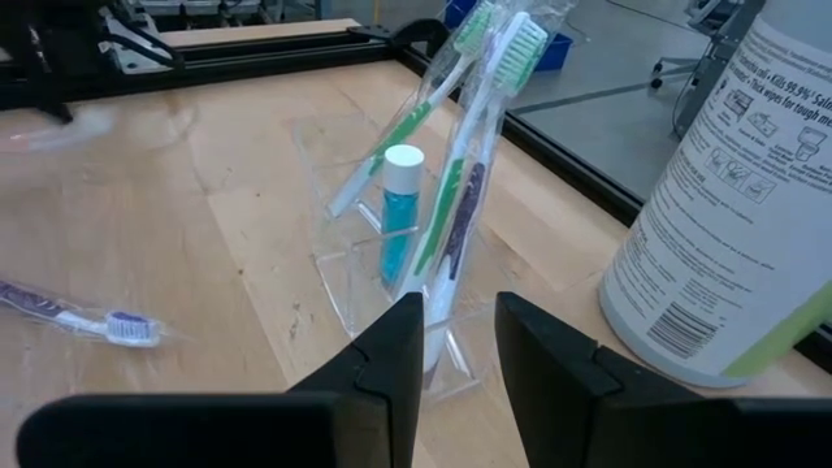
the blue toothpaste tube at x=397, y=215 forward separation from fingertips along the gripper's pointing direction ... 14 centimeters
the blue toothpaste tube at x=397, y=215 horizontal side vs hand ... left
